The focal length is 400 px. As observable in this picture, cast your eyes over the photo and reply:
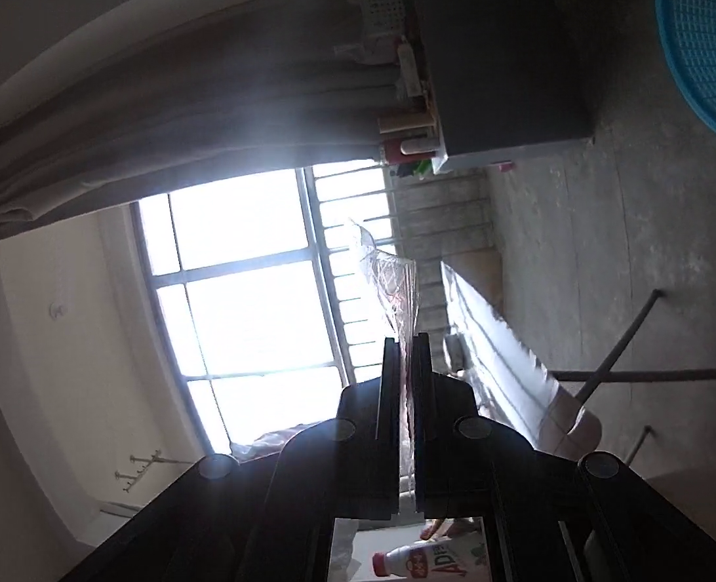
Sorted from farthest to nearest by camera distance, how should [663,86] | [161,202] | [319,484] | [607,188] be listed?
1. [161,202]
2. [607,188]
3. [663,86]
4. [319,484]

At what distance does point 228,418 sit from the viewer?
289.1 cm

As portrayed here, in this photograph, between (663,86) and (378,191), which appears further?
(378,191)

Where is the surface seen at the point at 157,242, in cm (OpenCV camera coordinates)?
(-147.3, -31.9, 267.5)

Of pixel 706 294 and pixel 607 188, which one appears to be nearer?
pixel 706 294

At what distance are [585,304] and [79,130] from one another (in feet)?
6.438

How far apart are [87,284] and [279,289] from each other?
1403mm

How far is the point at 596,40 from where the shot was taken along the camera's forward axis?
0.673 metres

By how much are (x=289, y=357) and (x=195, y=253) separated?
3.179ft

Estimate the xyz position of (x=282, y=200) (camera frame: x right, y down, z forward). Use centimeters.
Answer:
(-49.2, -56.9, 250.6)

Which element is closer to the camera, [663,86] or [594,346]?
[663,86]

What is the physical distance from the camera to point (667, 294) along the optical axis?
2.180ft

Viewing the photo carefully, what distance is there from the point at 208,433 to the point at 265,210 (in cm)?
182.3

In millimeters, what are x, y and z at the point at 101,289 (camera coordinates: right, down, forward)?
(-1860, 35, 2483)

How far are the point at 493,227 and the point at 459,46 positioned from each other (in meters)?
1.524

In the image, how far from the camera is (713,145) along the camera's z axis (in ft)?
1.407

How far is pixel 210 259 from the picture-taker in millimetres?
2644

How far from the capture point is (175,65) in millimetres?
1151

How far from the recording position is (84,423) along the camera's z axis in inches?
80.57

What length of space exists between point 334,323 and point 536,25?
1.958m

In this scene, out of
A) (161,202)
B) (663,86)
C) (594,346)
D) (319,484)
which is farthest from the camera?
(161,202)

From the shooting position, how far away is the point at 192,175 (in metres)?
1.256

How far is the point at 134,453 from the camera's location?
2.411m
